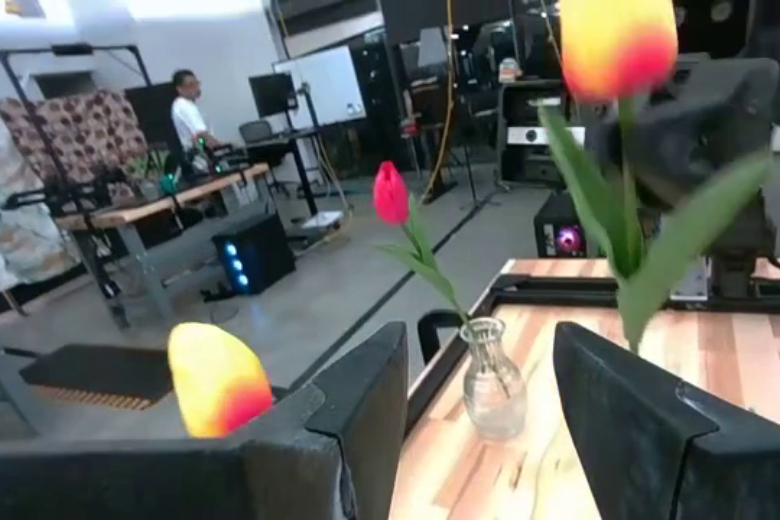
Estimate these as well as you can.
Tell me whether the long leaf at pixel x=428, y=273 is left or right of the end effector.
left
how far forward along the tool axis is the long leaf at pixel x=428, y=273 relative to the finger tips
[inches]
around 12.3 inches
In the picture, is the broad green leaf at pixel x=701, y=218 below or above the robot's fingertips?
above
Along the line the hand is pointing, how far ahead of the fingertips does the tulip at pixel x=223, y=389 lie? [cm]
around 4.0 centimeters
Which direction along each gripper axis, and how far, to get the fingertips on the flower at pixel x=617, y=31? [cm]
right: 4.5 centimeters, up: 7.4 centimeters, forward: 6.2 centimeters
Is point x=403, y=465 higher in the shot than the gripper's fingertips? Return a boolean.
false
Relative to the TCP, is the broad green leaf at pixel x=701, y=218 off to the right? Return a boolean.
true
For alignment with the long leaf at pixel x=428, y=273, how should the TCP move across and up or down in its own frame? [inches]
left: 0.8 inches, down: 4.0 inches
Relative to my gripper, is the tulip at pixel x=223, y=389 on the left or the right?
left
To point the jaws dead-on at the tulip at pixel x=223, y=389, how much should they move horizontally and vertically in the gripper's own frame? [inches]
left: 3.3 inches, down: 1.6 inches
